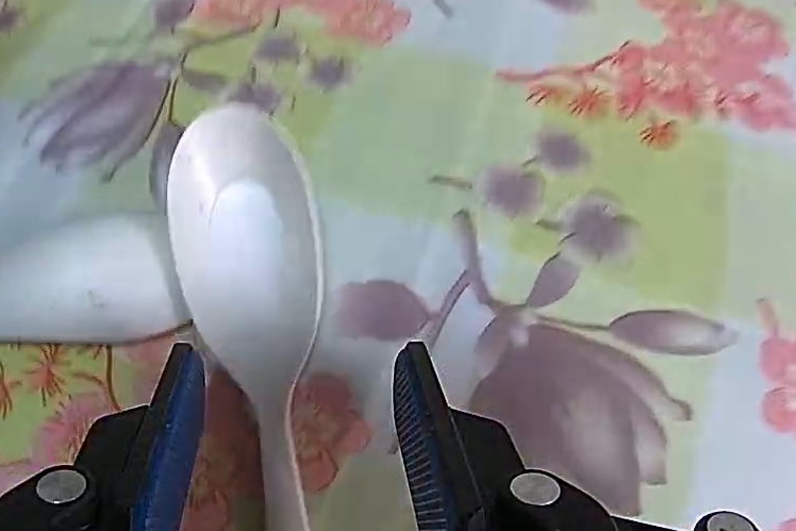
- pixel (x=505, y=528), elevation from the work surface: 2.0 in
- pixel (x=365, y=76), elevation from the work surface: 0.0 in
